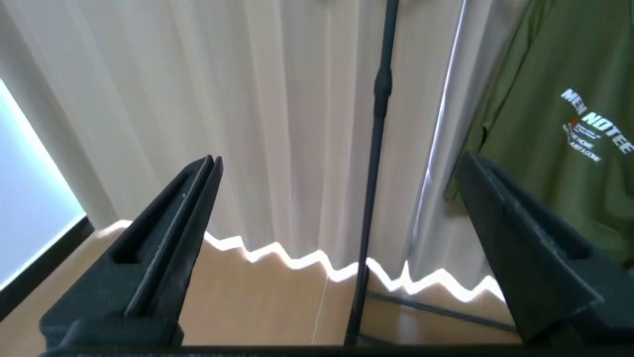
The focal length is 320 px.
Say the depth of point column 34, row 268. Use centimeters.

115.0cm

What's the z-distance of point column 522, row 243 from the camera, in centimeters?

10.4cm

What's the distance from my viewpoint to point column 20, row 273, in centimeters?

112.5cm

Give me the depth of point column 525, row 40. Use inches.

19.6in

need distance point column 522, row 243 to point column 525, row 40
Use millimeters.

529mm

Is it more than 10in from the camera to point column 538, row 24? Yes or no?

yes

